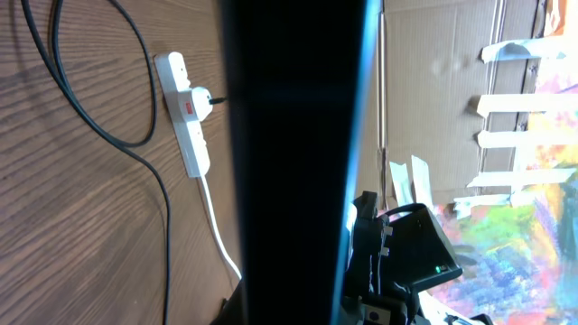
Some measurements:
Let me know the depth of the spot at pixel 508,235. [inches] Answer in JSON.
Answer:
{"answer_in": 40.8}
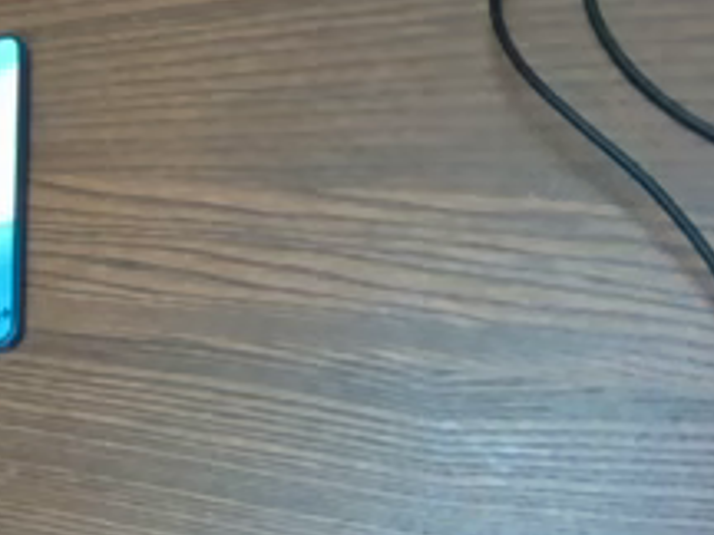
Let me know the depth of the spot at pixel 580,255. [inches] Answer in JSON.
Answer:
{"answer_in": 17.0}
